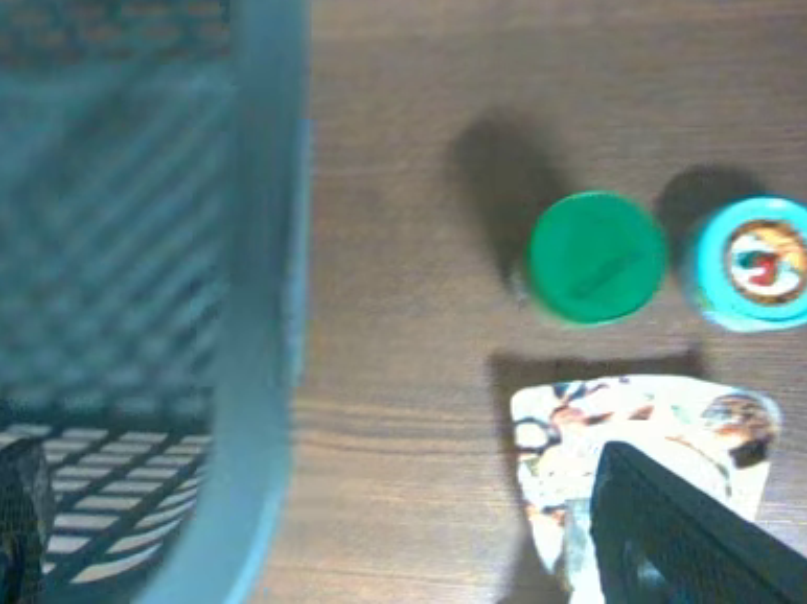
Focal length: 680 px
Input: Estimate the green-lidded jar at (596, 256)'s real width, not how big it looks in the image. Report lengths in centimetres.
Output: I'd say 6.9 centimetres.
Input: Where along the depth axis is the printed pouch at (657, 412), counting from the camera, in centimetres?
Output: Looks like 38.5 centimetres.
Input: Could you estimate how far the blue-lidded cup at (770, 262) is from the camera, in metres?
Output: 0.371 metres or so.
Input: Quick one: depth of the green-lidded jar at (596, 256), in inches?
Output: It's roughly 13.2 inches from the lens.
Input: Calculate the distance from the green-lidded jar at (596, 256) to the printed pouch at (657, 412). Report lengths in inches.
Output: It comes to 4.6 inches.
